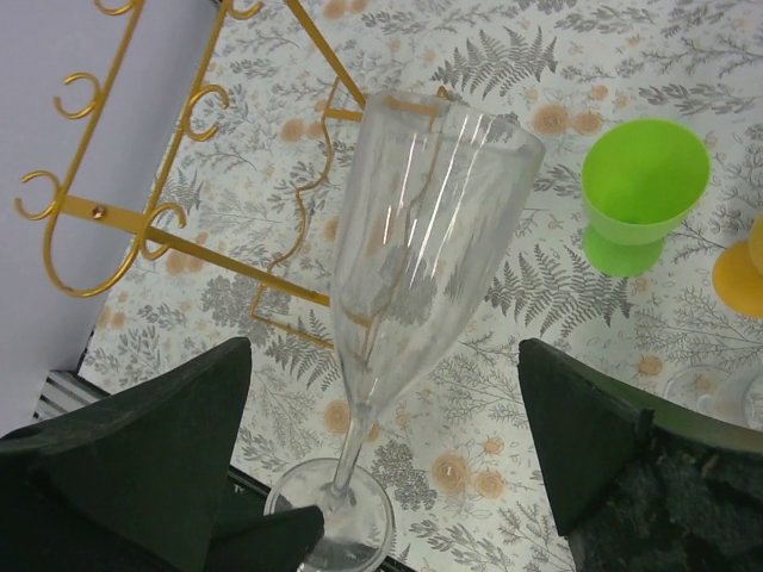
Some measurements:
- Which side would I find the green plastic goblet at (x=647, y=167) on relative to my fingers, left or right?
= right
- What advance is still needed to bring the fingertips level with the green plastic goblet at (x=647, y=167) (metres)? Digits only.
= 0.237
